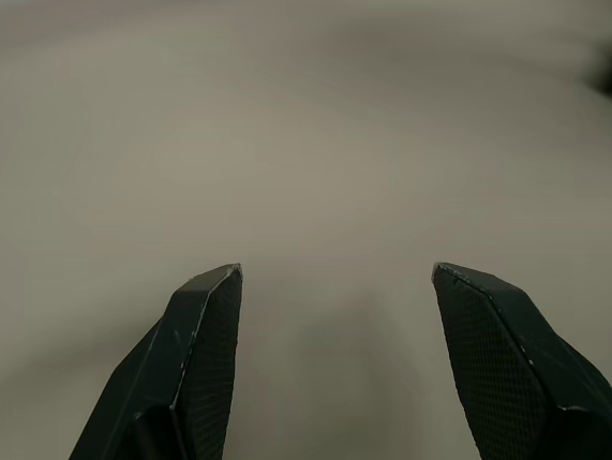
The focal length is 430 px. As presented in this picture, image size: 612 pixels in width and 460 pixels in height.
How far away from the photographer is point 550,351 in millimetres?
64

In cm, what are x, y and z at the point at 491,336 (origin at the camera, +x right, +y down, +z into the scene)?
(3.2, 1.8, 7.2)

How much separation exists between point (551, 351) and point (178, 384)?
5.6cm

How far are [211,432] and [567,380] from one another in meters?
0.06

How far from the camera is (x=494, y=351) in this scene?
7.1 cm

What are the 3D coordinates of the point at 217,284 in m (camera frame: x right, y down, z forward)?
(-0.017, 0.011, 0.081)

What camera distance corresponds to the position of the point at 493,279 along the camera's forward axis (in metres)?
0.08

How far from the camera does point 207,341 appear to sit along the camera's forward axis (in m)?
0.07

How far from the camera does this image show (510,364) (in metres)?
0.07

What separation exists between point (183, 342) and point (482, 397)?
0.177 feet

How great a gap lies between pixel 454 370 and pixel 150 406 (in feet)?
0.20

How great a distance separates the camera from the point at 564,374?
61 mm

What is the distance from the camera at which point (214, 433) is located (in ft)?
0.24

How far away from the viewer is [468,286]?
8.2 cm

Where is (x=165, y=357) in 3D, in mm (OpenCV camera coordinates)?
(-21, 20, 64)

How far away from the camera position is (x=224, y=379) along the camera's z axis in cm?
7.9
